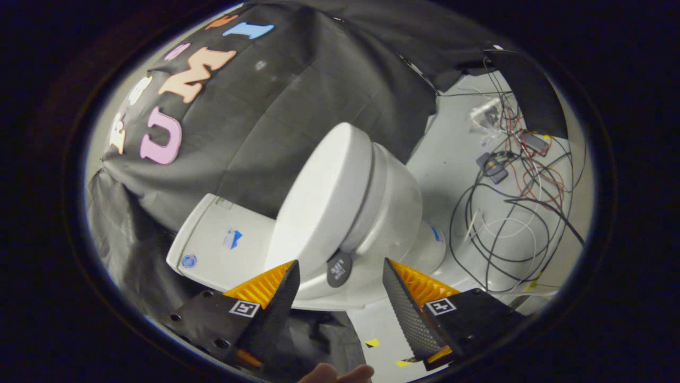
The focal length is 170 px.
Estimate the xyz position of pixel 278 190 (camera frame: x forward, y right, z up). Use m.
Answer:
(0.734, -0.291, 0.040)

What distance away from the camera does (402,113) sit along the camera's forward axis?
2.343ft

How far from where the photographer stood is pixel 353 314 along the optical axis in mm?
569

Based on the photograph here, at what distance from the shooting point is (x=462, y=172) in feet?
1.694

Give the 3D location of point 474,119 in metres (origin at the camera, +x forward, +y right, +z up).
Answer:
(0.459, 0.500, 0.349)

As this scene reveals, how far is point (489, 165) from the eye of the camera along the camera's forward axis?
41.9 centimetres

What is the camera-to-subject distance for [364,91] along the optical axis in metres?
0.649

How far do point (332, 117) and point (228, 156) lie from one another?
1.606 ft

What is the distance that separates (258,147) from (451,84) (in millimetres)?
1192

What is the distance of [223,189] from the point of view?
0.650 m

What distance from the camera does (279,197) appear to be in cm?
74.4

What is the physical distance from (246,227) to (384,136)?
2.342ft

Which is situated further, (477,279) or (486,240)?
(486,240)

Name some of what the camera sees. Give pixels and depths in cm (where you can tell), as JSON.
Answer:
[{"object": "dark round disc", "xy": [340, 269]}, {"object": "pale floor", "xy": [451, 160], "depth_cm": 58.3}]

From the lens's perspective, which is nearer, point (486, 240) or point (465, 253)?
point (486, 240)

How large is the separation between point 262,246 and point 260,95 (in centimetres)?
67.8

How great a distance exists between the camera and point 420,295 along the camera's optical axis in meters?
0.087

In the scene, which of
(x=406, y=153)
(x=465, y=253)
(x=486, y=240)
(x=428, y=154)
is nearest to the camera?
(x=486, y=240)
